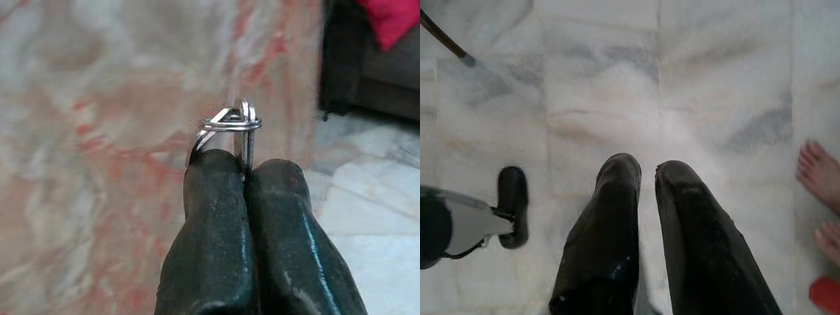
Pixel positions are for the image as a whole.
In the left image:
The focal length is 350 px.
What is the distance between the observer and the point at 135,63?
0.352 meters

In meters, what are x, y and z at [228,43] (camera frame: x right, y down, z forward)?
(0.024, -0.154, 0.469)

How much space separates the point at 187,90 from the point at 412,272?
33.31 inches

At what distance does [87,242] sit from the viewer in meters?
0.371

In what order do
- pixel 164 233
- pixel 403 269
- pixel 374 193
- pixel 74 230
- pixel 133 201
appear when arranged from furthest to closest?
1. pixel 374 193
2. pixel 403 269
3. pixel 164 233
4. pixel 133 201
5. pixel 74 230

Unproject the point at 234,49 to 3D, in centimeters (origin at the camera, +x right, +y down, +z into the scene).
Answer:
(3.3, -15.1, 48.4)

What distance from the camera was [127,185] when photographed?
395mm

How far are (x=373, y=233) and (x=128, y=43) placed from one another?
94.7 centimetres

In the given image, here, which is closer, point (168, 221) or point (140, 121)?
point (140, 121)

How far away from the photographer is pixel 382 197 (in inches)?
44.54

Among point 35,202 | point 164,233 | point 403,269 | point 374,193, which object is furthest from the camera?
point 374,193

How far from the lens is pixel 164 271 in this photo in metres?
0.067

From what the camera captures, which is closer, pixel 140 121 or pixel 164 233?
pixel 140 121

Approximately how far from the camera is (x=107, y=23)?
315 mm

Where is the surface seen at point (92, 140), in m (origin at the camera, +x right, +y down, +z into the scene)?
(-0.114, -0.016, 0.338)

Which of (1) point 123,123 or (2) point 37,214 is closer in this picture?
(2) point 37,214

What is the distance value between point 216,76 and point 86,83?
20.0cm

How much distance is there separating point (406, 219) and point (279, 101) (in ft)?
2.245

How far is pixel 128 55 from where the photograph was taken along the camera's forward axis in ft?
1.127

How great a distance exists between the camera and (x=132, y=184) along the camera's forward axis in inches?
15.74

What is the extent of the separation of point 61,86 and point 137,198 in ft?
0.543

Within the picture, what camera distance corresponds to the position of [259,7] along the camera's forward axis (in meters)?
0.506

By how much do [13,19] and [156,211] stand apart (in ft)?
0.893
